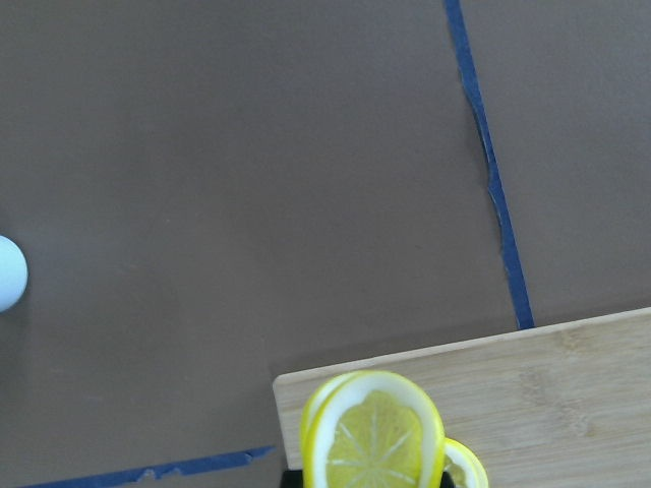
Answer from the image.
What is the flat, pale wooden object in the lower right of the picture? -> A wooden board
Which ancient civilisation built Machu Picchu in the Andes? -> The Inca
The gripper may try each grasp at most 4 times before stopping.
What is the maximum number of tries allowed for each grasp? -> 4 tries
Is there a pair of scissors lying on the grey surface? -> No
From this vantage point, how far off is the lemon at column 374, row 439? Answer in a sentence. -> From the viewpoint of this photo, the lemon at column 374, row 439 is 13.7 centimetres away.
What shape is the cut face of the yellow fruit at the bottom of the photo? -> Round
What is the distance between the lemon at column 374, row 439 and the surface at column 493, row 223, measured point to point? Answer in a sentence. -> The straight-line distance between the lemon at column 374, row 439 and the surface at column 493, row 223 is 20.6 centimetres.
